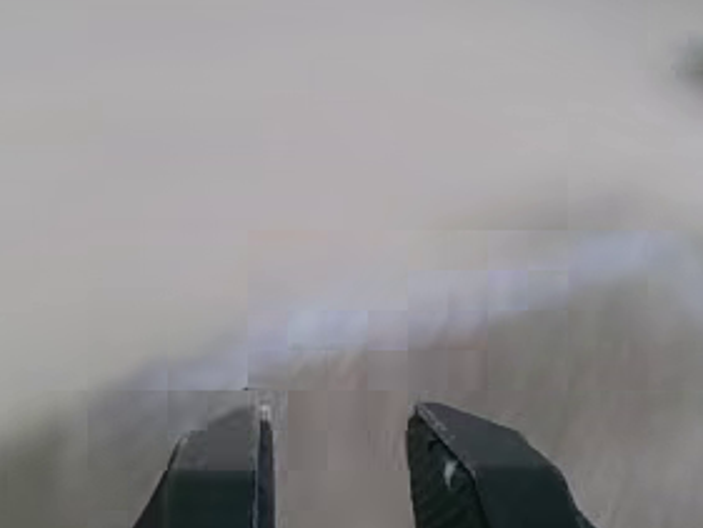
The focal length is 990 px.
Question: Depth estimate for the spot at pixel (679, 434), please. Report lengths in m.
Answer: 0.228m.

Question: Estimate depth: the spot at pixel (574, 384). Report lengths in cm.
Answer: 22.7cm.

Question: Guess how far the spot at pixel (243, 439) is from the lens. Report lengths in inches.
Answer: 3.4in.

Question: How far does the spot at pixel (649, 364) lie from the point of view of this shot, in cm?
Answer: 24.5cm.

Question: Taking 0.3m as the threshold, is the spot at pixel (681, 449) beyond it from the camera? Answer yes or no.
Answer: No.

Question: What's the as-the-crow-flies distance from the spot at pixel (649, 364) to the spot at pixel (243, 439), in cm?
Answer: 17.8cm.

